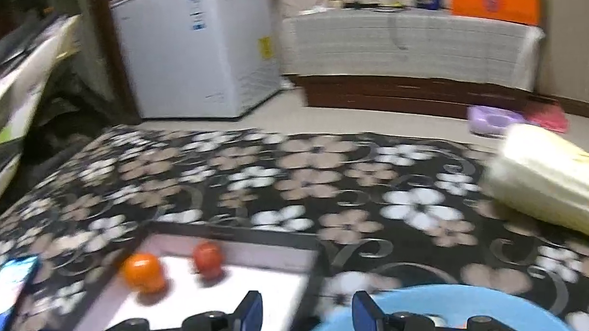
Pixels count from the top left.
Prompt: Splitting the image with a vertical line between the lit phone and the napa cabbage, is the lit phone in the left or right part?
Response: left

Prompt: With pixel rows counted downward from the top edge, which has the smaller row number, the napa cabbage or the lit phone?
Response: the napa cabbage

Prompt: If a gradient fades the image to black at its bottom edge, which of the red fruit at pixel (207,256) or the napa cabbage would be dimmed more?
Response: the red fruit

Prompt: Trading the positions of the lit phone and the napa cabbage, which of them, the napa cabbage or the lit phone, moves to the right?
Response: the lit phone

